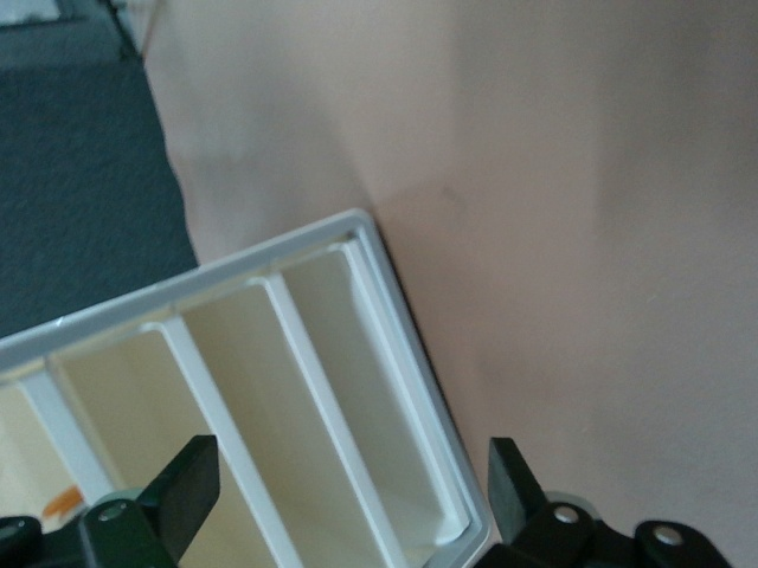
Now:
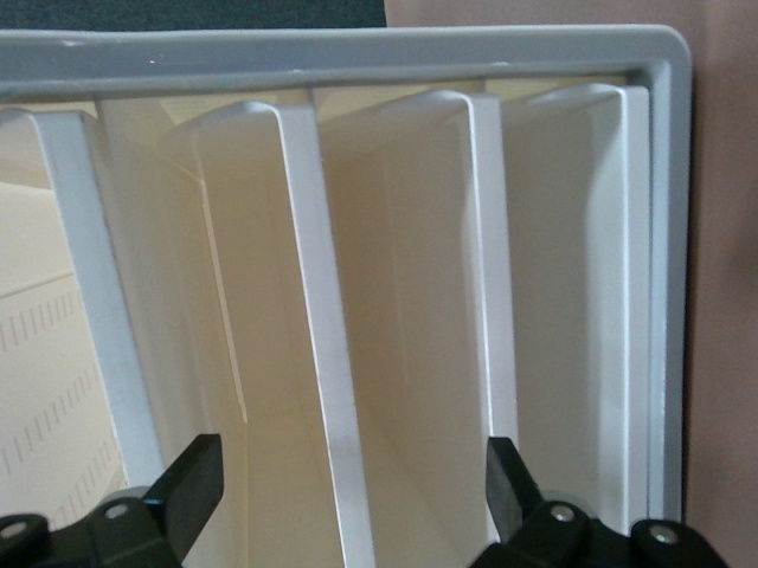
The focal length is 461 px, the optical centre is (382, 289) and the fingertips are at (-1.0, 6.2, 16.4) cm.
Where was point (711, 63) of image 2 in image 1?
[381, 221]
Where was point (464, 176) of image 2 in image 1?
[275, 318]
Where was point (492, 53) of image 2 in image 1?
[269, 255]
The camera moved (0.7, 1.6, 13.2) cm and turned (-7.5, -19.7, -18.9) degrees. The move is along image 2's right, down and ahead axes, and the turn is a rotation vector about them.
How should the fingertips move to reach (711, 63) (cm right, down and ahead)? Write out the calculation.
In image 1: (381, 221)
Lens distortion: small
With the camera's turn undone = (381, 221) rotated by (7.5, 19.7, 18.9) degrees = (581, 183)
Parallax in x = 581 - 711 = -130 px
Pixels from centre = 581 - 382 = 199 px
Depth = (focal length * move right - pixels from centre * move ahead) / parallax = (461 * 0.7 - 199 * 13.2) / (-130) = (322.7 - 2626.8) / (-130) = -2304.1 / (-130) = 17.7 cm
Right of the camera = (x - centre x) * depth / focal length = (711 - 382) * 17.7 / 461 = 12.6 cm
Down from the camera = (y - centre y) * depth / focal length = (63 - 289) * 17.7 / 461 = -8.7 cm
Offset = (right, down, depth) - fingertips = (12.6, -8.7, 17.7) - (-1.0, 6.2, 16.4) = (13.6, -14.9, 1.3) cm
Between the fingers? no
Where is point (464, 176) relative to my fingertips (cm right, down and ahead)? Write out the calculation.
In image 1: (275, 318)
Lens distortion: small
With the camera's turn undone = (275, 318) rotated by (7.5, 19.7, 18.9) degrees = (439, 248)
Parallax in y = 248 - 176 = 72 px
Pixels from centre = 248 - 289 = -41 px
Depth = (focal length * move down - pixels from centre * move ahead) / parallax = (461 * 1.6 - (-41) * 13.2) / 72 = (737.6 - (-541.2)) / 72 = 1278.8 / 72 = 17.8 cm
Right of the camera = (x - centre x) * depth / focal length = (464 - 382) * 17.8 / 461 = 3.2 cm
Down from the camera = (y - centre y) * depth / focal length = (176 - 289) * 17.8 / 461 = -4.4 cm
Offset = (right, down, depth) - fingertips = (3.2, -4.4, 17.8) - (-1.0, 6.2, 16.4) = (4.2, -10.6, 1.4) cm
Between the fingers? no
